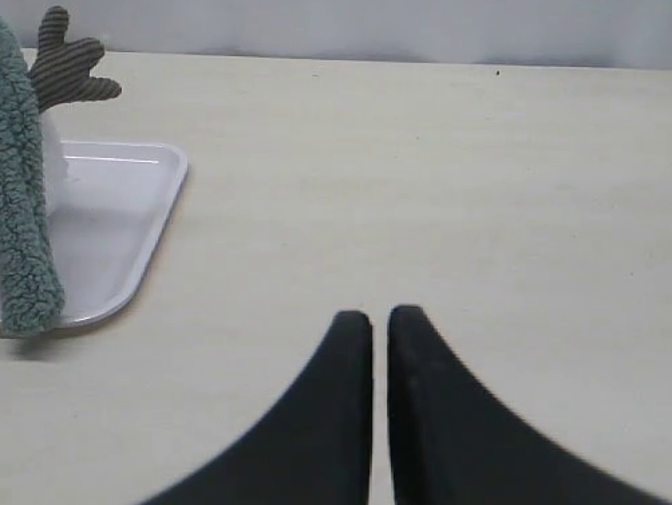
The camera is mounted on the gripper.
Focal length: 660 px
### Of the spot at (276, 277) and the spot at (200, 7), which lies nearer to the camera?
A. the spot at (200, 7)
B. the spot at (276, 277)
B

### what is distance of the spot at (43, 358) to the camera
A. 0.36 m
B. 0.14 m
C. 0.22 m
A

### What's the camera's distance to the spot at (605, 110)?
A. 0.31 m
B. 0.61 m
B

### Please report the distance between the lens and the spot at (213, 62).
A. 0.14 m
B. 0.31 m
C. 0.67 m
C

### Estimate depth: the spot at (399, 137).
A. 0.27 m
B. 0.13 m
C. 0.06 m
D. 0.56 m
D

